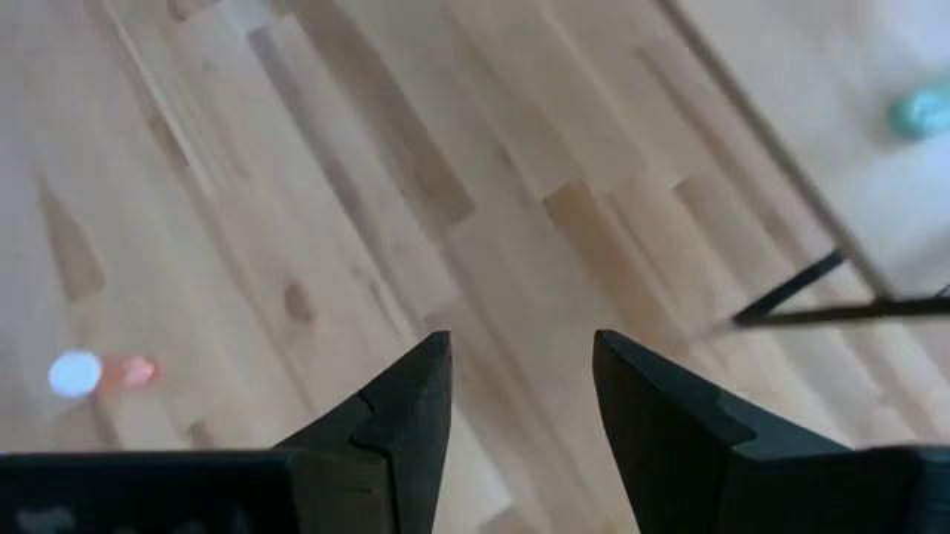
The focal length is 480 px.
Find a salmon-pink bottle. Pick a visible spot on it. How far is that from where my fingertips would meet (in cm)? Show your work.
Where the fingertips would meet: at (530, 348), depth ≈ 10.9 cm
Salmon-pink bottle: at (86, 373), depth ≈ 29.0 cm
Ahead = object depth − fingertip depth = 29.0 − 10.9 = 18.1 cm
Right of the fingertips ≈ -25.3 cm
Down from the fingertips ≈ 4.7 cm
Total distance = √(ahead² + right² + down²) = √(18.1² + (-25.3)² + 4.7²) = 31.5 cm
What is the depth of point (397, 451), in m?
0.061
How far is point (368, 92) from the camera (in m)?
0.384
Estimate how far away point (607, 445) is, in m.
0.341
